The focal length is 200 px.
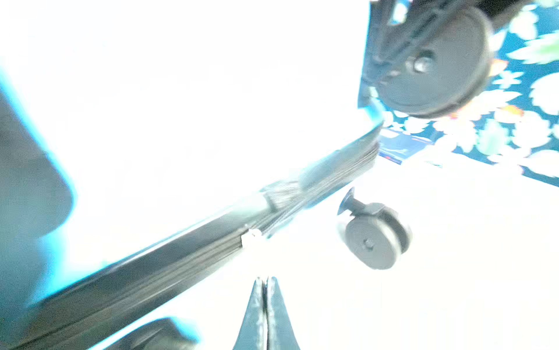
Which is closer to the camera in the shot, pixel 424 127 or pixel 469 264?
pixel 469 264

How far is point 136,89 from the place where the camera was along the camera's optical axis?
0.073m

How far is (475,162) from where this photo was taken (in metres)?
0.443

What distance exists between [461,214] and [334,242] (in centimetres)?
22.5

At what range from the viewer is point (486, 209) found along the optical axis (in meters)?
0.315

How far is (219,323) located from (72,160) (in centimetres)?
17.0

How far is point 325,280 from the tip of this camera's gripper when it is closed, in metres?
0.144

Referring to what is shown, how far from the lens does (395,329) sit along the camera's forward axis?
6.96 inches

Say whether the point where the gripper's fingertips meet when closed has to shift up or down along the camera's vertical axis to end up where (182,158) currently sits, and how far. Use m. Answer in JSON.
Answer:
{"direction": "up", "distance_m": 0.058}

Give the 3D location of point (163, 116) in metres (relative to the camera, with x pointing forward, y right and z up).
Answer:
(0.079, -0.043, 0.022)

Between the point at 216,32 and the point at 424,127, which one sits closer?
the point at 216,32

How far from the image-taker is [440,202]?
325 millimetres

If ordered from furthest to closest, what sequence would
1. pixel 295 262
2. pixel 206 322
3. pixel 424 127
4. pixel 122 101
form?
pixel 424 127
pixel 295 262
pixel 206 322
pixel 122 101

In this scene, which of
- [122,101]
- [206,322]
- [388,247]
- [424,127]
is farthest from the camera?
[424,127]

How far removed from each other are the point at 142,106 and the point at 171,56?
2.1 cm

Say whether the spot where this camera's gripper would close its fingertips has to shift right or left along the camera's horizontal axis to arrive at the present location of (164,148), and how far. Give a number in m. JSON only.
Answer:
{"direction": "left", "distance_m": 0.043}

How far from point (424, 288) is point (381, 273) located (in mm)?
42

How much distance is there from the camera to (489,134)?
450mm

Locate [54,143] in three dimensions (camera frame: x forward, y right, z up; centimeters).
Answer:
(6.7, -7.4, 1.1)

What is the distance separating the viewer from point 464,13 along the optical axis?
119mm

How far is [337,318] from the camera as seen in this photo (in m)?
0.182

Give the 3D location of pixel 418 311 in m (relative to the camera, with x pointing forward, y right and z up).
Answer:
(0.190, 0.145, -0.123)

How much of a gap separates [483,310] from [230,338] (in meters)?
0.246

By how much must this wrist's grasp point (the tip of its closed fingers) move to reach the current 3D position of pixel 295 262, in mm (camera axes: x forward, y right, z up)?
(134, 31, -44)

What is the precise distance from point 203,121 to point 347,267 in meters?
0.218

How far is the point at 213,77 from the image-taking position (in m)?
0.084

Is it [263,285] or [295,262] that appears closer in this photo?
[263,285]
